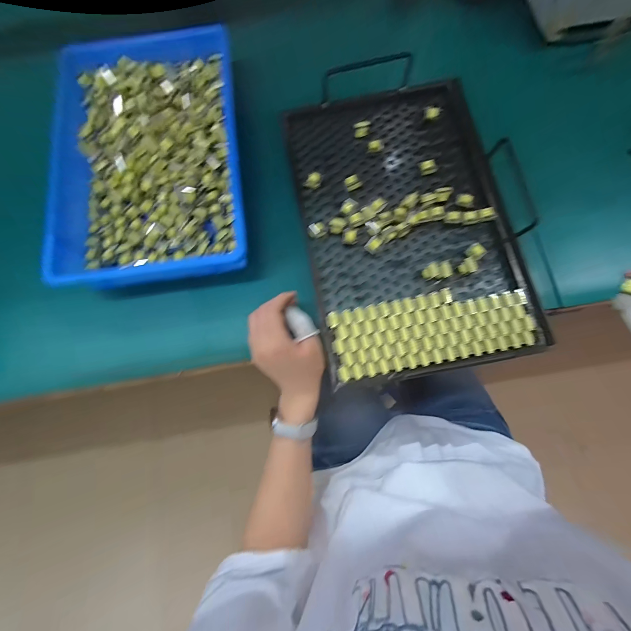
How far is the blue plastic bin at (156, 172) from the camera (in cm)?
38.8
